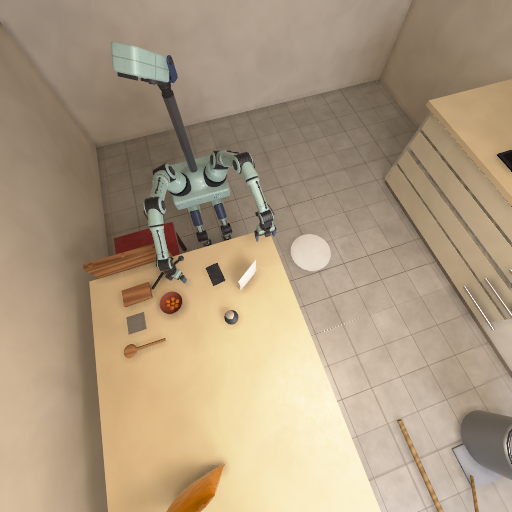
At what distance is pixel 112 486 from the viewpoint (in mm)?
1165

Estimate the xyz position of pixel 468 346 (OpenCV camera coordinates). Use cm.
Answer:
(172.9, 73.6, 207.2)

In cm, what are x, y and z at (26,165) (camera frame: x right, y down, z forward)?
(-148.6, -58.6, 164.9)

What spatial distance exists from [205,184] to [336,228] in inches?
55.29

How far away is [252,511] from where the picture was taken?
3.696 feet

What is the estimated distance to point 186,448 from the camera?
1.217 meters

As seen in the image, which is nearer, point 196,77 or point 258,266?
point 258,266

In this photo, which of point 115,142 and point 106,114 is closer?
point 106,114

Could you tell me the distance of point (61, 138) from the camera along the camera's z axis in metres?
2.208

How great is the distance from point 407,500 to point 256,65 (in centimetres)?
391.6

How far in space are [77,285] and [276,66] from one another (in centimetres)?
287.9

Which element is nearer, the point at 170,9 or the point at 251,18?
the point at 170,9

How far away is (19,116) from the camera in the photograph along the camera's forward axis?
1732mm

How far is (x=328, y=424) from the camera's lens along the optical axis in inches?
49.17

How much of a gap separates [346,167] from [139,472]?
9.751 ft

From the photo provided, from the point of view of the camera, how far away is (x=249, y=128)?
3029 millimetres

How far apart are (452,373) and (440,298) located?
1.968 ft

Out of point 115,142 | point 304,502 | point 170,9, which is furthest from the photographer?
point 115,142

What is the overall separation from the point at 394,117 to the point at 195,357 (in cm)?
343.7

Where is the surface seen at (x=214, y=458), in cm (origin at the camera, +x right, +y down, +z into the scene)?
(-19.6, 95.5, 120.1)

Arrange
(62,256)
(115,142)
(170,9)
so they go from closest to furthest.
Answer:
(62,256) → (170,9) → (115,142)

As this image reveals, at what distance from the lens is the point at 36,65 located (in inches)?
83.72

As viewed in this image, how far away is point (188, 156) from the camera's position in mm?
1497
